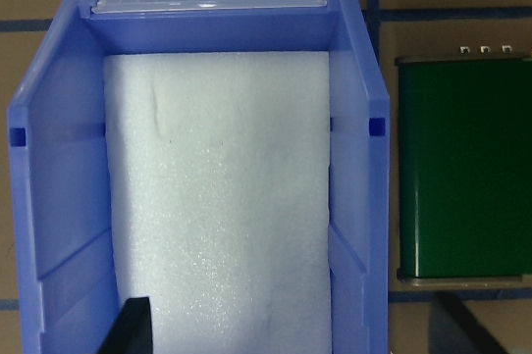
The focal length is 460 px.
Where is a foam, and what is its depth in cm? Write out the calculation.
Position in the image: (219, 135)
Edges: (112, 215), (327, 213)
Apparent size = √((327 − 112)² + (215 − 213)²) = 215 px
Actual size ≈ 16.6 cm
Distance from the camera = focal length × actual size ÷ apparent size = 460 × 16.6 ÷ 215 = 35.5 cm
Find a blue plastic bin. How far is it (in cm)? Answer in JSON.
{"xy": [57, 148], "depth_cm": 27.7}
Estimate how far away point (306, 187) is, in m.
0.35
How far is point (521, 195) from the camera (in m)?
0.31
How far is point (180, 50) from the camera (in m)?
0.35
